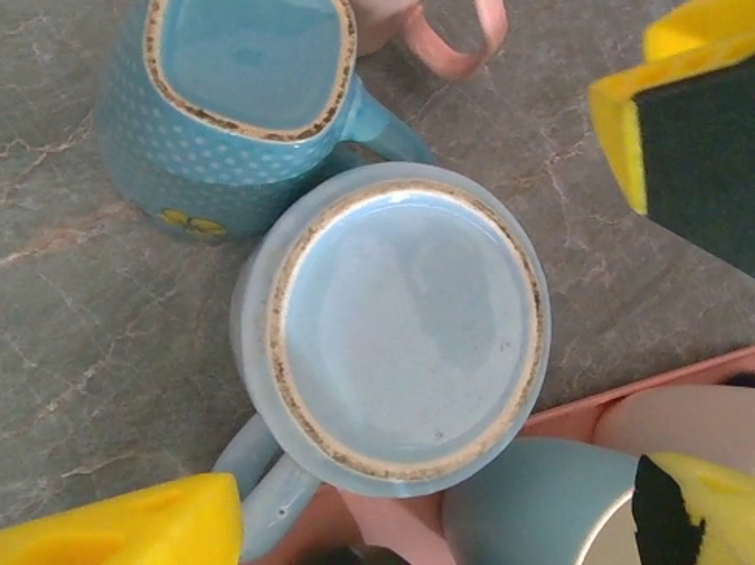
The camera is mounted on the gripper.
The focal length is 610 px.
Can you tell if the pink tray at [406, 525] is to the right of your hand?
no
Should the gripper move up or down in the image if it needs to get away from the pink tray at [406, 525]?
up
